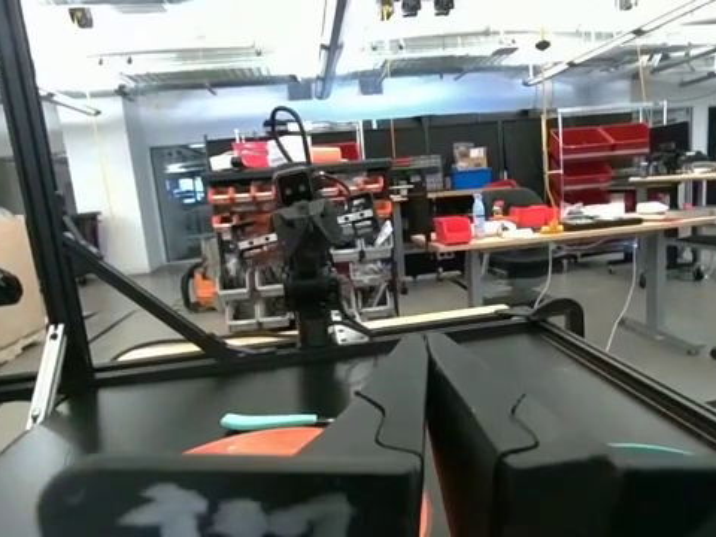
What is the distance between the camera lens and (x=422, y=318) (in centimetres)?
82.7

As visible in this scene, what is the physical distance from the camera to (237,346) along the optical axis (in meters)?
0.755

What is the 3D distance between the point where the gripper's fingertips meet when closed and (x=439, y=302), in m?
3.241

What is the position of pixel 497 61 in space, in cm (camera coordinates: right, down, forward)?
(139.9, -206.8, 481.8)

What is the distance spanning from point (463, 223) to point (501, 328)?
1673 millimetres

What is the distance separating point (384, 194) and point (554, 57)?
11.709ft

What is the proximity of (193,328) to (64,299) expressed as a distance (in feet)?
0.593

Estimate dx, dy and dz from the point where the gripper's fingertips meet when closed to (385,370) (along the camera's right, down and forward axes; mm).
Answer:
(-10, -2, -24)

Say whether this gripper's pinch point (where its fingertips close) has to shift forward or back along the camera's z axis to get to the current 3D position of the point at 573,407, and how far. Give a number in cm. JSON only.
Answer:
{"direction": "forward", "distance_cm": 40.2}

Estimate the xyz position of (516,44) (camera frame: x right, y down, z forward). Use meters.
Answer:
(1.561, -2.202, 4.711)

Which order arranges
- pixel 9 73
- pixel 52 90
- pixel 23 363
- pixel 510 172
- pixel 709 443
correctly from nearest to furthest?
pixel 709 443 < pixel 9 73 < pixel 23 363 < pixel 510 172 < pixel 52 90

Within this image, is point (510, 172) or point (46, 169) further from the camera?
point (510, 172)

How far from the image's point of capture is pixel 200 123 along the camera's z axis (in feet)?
17.041

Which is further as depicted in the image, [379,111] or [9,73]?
[379,111]

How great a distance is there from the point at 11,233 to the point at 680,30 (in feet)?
19.965

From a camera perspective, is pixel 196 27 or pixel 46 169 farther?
pixel 196 27

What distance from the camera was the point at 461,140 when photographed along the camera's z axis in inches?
159.83

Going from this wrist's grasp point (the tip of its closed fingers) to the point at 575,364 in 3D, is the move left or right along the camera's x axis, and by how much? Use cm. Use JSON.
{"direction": "right", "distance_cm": 26.5}

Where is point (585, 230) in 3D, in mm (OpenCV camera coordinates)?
(1106, -185, 2320)

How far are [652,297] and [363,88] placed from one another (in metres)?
3.476

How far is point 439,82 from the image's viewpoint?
4.913 metres

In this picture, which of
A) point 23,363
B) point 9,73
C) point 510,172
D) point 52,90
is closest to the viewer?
point 9,73

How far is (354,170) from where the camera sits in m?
2.244

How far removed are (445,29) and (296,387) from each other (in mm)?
4673

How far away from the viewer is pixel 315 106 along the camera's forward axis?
16.375ft

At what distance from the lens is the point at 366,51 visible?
4818 millimetres

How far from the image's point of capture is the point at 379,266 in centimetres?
225.0
